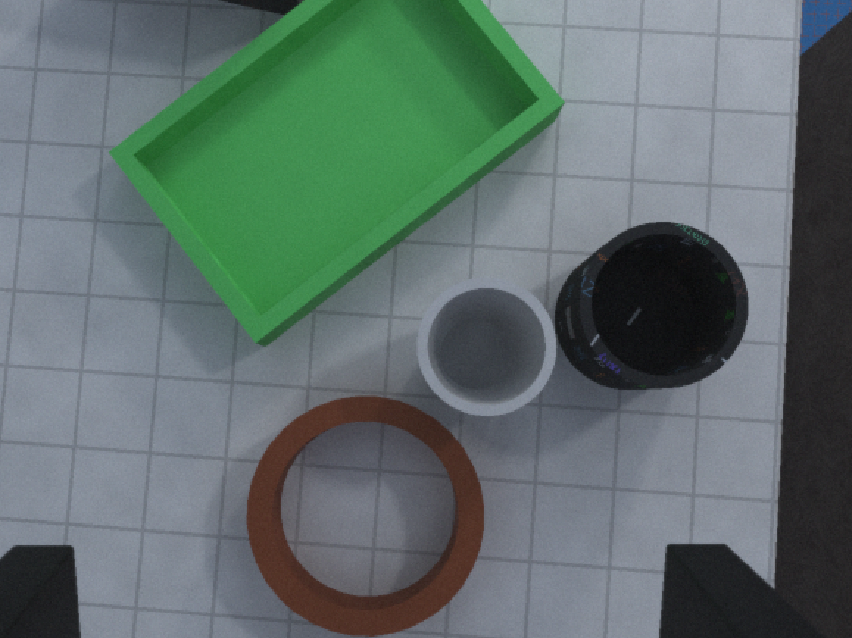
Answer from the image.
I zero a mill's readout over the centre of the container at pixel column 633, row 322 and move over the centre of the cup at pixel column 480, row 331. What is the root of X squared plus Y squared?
about 3 inches
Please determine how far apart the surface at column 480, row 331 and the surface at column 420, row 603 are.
about 5 inches
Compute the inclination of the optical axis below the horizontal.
about 84°
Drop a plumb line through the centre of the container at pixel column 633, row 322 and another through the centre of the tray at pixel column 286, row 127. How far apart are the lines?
about 6 inches
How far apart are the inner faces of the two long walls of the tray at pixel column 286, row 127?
about 3 inches
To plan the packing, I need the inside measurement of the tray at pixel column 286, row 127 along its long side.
about 6 inches
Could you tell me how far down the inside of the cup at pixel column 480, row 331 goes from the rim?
about 2 inches
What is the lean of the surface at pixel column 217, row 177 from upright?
about 90°
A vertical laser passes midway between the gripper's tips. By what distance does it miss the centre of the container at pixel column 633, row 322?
about 5 inches
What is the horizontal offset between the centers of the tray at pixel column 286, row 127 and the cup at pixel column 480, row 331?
about 4 inches
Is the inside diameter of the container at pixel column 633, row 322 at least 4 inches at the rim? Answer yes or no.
no
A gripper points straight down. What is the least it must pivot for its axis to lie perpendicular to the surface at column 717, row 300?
about 90°
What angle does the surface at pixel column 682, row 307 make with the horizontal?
about 0°
